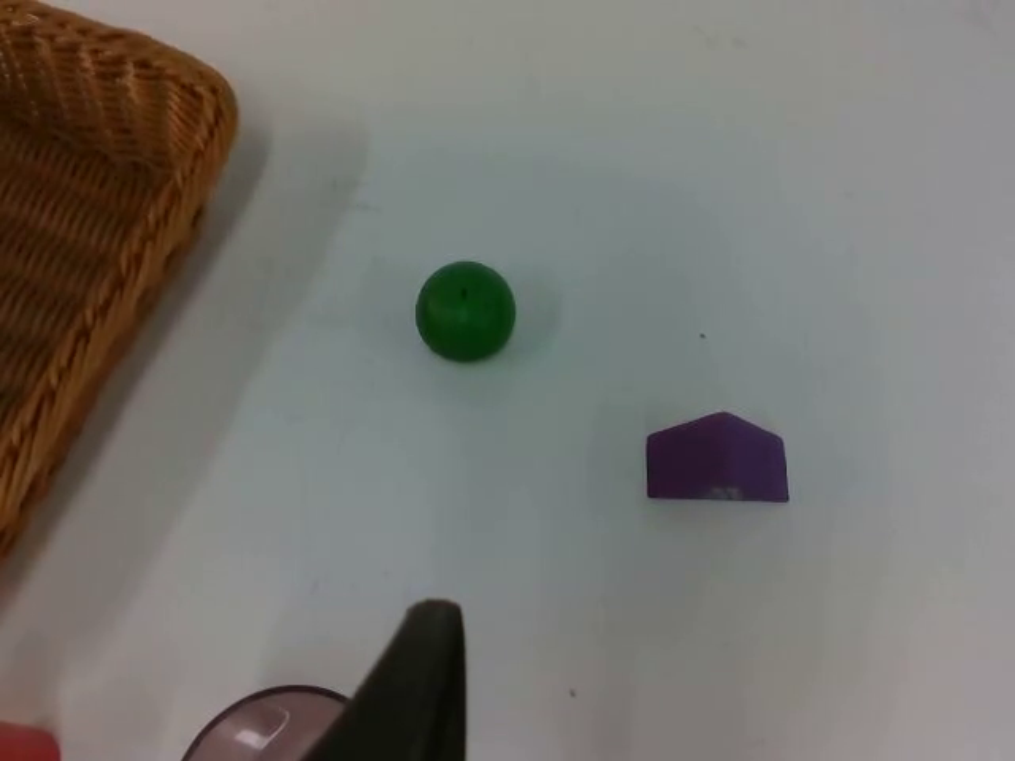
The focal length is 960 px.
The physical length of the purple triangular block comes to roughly 2.3 in.
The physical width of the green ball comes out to 1.7 in.
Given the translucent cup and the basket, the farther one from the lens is the basket.
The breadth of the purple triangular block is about 1.4 in.
